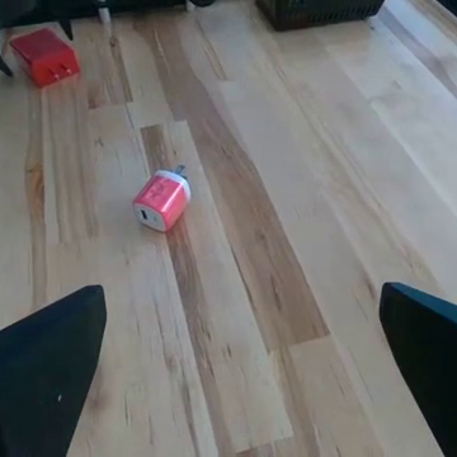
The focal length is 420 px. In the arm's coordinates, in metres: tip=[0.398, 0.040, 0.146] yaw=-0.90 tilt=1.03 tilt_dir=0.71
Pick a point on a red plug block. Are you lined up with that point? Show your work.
Red plug block: pixel (45, 55)
Going straight down, the gripper lands at: (249, 432)
Offset right in the picture ≈ -0.184 m
Offset up in the picture ≈ 0.330 m
Picture right, in the arm's axes = (cos(yaw), sin(yaw)) = (cos(-0.90), sin(-0.90)) = (0.622, -0.783)
Picture up, in the arm's axes = (-sin(yaw), cos(yaw)) = (0.783, 0.622)
Move = offset right · picture right + offset up · picture up = -0.184 · (0.622, -0.783) + 0.330 · (0.783, 0.622) = (0.144, 0.349) m
New position = tip + move = (0.398, 0.040) + (0.144, 0.349) = (0.542, 0.389) m
Length of the move = √(0.144² + 0.349²) = 0.378 m
Lined up (within 0.02 m)? 0.378 ≥ 0.02, so no
